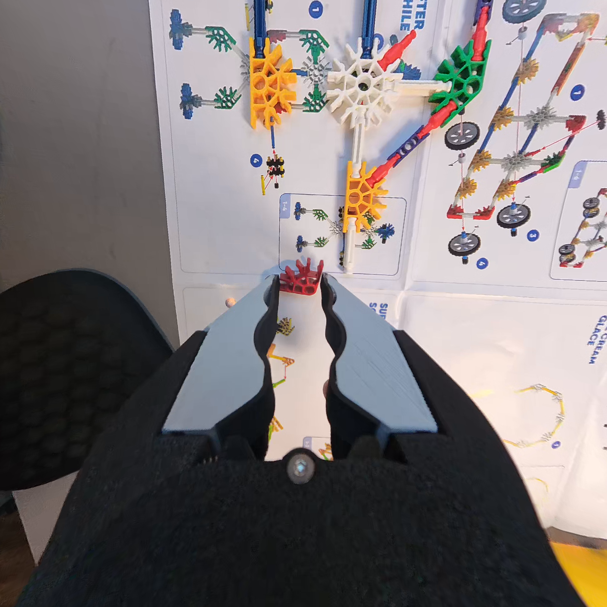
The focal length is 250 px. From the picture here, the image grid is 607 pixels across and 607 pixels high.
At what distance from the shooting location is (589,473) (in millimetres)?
188

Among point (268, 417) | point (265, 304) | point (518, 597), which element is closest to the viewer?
point (518, 597)

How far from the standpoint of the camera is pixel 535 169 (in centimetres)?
14.1

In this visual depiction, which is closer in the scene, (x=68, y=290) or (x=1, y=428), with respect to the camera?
(x=68, y=290)

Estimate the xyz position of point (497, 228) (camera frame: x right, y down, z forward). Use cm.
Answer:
(11.4, -4.4, 15.0)

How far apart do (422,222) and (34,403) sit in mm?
271

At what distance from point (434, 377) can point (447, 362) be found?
113 mm

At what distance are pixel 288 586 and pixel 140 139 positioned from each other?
19.2cm

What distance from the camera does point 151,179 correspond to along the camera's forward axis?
14.8cm

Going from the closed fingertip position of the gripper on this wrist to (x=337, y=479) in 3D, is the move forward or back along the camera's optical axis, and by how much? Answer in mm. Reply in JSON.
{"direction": "back", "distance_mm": 103}

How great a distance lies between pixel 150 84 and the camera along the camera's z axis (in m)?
0.14

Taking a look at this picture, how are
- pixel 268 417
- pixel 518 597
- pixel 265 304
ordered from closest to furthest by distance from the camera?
pixel 518 597 < pixel 268 417 < pixel 265 304

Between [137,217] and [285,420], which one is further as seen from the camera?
[285,420]

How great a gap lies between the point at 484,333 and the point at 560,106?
128 millimetres

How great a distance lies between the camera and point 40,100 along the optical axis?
138 mm

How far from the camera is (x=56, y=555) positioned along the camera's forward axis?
0.143ft

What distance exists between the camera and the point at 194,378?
0.246ft

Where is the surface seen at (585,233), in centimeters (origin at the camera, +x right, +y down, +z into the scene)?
(16.5, -4.1, 14.9)

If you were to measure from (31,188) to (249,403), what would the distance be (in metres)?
0.19

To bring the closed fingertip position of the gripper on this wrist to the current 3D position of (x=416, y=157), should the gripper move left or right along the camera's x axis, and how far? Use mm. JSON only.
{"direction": "right", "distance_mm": 63}

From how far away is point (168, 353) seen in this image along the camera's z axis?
6.78 inches

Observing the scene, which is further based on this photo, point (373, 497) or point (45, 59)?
point (45, 59)

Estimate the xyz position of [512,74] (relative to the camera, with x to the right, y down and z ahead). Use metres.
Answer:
(0.107, -0.117, 0.130)

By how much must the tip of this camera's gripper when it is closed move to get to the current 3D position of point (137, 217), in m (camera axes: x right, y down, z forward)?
(-0.100, -0.037, 0.001)

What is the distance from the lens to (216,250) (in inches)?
6.22

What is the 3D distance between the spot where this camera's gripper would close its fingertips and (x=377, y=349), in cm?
7.7
